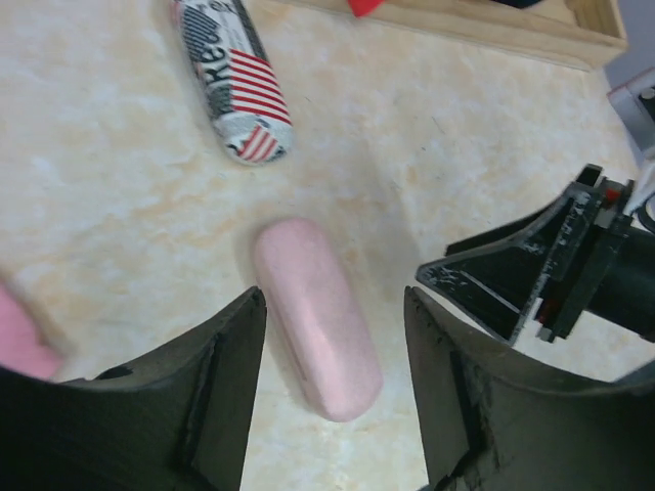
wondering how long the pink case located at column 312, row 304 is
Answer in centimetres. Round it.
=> 16 centimeters.
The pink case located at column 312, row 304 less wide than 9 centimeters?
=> Yes.
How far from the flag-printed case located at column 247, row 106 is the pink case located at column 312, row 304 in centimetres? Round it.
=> 16 centimeters.
